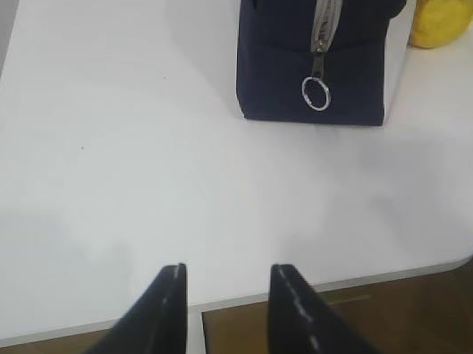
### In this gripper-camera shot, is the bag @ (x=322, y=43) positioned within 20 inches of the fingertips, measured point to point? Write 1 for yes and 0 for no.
1

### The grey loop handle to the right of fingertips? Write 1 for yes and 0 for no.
1

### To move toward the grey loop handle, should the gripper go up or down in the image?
Up.

